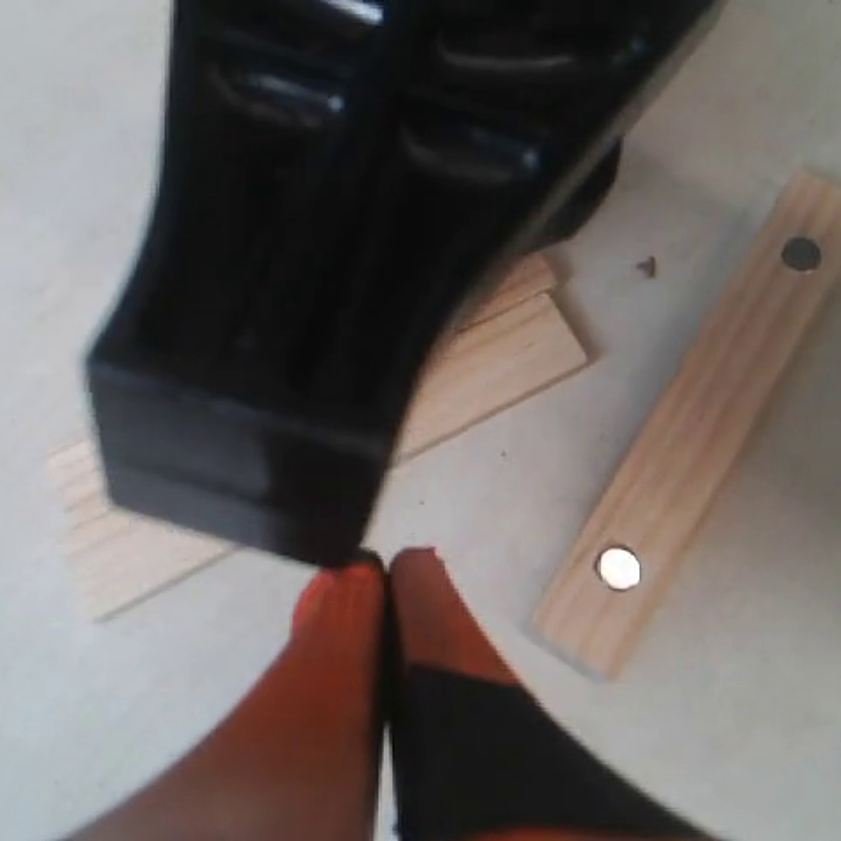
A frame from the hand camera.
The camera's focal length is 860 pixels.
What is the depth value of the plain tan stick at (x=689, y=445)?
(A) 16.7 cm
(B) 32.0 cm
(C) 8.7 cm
(A)
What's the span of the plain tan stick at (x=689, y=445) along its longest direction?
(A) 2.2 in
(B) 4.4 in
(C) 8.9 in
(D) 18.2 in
(B)
